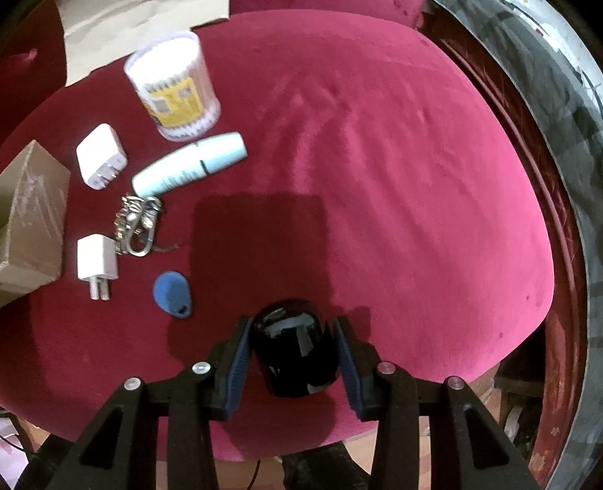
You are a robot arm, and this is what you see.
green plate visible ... no
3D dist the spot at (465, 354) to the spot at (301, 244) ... 6.6 inches
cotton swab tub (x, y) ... (174, 87)
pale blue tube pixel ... (191, 167)
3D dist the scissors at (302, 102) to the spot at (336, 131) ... scissors not visible
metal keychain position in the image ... (137, 221)
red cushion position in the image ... (397, 184)
